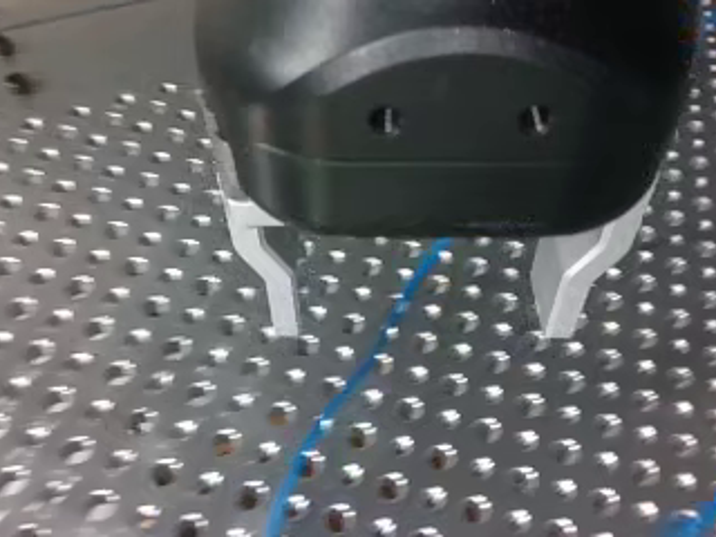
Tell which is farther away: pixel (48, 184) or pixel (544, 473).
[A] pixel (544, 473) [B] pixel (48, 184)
B
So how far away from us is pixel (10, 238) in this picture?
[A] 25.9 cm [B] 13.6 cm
A
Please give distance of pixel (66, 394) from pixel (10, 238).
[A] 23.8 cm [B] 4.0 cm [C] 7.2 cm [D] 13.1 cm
C
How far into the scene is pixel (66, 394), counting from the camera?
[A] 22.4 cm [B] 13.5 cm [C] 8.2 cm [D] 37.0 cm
A
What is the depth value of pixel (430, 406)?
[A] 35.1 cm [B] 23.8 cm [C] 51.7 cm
B
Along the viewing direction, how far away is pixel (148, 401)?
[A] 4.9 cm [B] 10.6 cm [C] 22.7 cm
C
